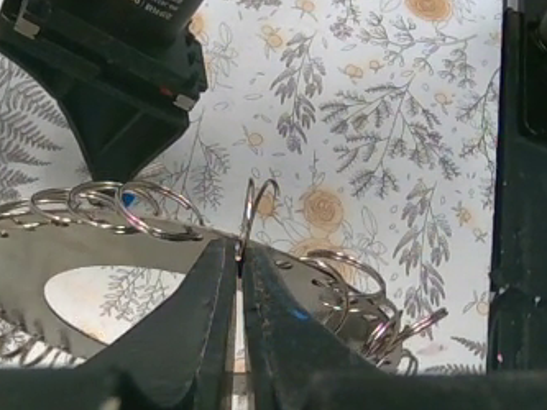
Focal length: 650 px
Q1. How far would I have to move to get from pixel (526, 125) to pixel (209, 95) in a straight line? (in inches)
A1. The distance is about 9.2 inches.

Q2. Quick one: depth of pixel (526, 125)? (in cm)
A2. Somewhere near 47.8 centimetres.

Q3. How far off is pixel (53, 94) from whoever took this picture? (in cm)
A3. Roughly 30.0 centimetres from the viewpoint.

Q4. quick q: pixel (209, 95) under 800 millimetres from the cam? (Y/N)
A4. Y

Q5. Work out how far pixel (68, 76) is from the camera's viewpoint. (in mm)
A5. Roughly 297 millimetres from the viewpoint.

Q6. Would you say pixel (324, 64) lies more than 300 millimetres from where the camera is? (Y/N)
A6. Y

